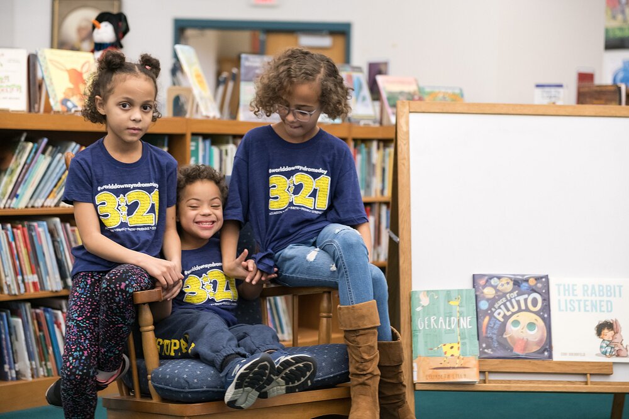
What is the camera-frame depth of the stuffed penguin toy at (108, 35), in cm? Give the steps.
Edge pixels: (99, 13), (99, 56)
True size parallel to the image plane ≈ 24.3 cm
Apparent size = 56 - 13 = 43 px
Focal length ≈ 770 px
Depth = focal length · true size / apparent size = 770 · 24.3 / 43 = 435.1 cm
